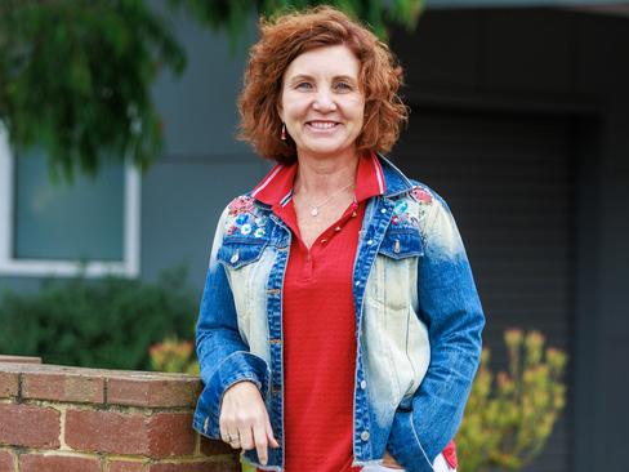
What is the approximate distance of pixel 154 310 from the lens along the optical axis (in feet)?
31.4

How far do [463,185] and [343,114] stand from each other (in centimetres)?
797

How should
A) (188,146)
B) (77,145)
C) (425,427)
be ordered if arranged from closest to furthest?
(425,427)
(77,145)
(188,146)

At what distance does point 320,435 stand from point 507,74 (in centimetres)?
815

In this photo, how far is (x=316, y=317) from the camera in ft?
11.0

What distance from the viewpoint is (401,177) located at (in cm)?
347

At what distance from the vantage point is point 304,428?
3.39 metres

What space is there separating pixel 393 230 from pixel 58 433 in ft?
3.61

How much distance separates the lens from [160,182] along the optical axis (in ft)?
34.0

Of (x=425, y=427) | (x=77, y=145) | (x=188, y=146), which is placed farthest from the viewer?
(x=188, y=146)

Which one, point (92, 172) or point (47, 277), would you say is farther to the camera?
point (47, 277)

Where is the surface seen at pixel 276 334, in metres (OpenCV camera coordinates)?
(-0.09, 0.22, 3.38)

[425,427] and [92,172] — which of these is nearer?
[425,427]

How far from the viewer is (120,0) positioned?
8546 mm

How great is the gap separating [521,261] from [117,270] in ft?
10.7

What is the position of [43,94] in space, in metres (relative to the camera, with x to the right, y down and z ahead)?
(-1.56, -0.81, 8.55)

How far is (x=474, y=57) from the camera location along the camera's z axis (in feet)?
36.1

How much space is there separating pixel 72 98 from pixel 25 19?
53cm

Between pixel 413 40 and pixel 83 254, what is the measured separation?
2809 millimetres

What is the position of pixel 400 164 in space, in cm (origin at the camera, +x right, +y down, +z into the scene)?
(61, -51, 1065)

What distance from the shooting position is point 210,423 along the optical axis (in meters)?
3.58

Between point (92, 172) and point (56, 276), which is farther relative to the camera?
point (56, 276)

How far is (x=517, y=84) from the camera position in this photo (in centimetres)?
1132
